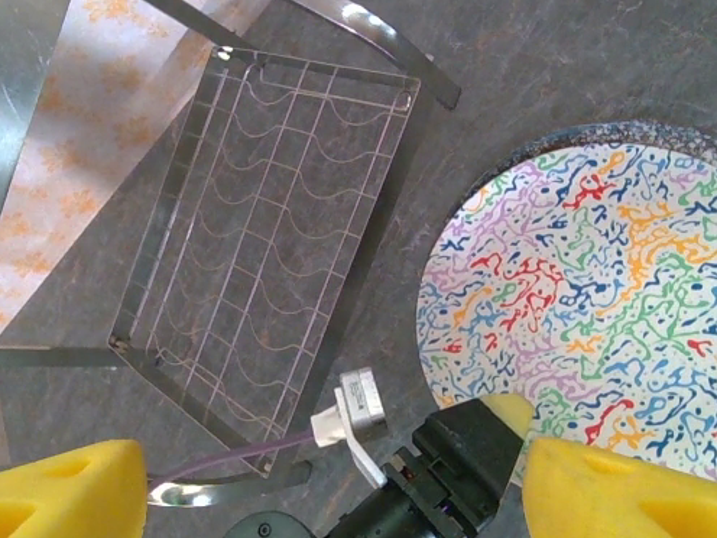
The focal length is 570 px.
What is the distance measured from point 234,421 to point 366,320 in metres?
0.176

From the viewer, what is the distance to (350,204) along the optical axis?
524mm

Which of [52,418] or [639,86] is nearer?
[639,86]

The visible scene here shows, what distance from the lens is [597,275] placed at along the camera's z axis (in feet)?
1.361

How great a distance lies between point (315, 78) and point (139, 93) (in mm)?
266

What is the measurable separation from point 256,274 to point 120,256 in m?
0.287

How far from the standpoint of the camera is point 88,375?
77.0cm

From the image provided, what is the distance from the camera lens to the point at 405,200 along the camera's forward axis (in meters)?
0.529

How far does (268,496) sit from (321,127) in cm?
37.4

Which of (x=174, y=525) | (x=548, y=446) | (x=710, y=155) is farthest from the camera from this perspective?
(x=174, y=525)

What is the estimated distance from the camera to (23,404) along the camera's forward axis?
85.3 cm

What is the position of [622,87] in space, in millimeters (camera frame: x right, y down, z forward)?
(202, -140, 437)

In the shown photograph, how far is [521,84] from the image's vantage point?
0.481 m

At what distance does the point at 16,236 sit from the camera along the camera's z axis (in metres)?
0.777

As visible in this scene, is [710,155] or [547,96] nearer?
[710,155]

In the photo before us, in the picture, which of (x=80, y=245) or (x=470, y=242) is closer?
(x=470, y=242)

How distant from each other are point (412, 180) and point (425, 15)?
0.165 meters

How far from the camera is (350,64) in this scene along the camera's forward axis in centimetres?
58.6

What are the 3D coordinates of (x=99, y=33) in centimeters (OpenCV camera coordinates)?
(-28.8, -26.1, 60.4)

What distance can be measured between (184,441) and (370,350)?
0.274 metres

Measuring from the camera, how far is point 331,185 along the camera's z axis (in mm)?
539

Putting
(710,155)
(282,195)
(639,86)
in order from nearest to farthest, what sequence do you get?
(710,155) < (639,86) < (282,195)

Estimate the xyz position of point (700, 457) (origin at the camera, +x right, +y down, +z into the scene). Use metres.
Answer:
(0.216, 0.119, 0.369)
